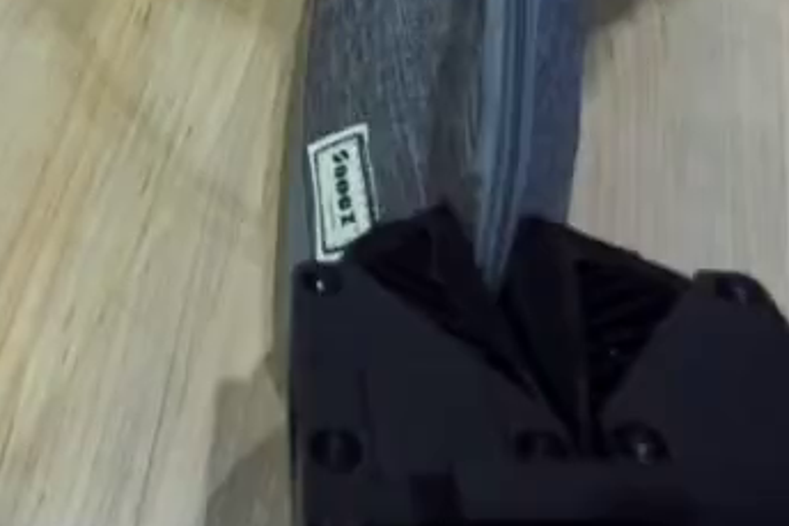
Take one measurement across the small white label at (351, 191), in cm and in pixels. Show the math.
Actual span ~ 1.7 cm
Opposite edges: (311, 195), (373, 190)
Apparent span = sqrt((373 - 311)**2 + (195 - 190)**2) = 62 px
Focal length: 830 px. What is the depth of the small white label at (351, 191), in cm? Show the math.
Distance from the camera = focal length * actual span / apparent span = 830 * 1.7 / 62 = 22.8 cm
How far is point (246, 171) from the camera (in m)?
0.277
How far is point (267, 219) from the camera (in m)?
0.270
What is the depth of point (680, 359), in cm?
13.8
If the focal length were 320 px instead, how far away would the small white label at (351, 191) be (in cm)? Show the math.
Distance from the camera = focal length * actual span / apparent span = 320 * 1.7 / 62 = 8.8 cm
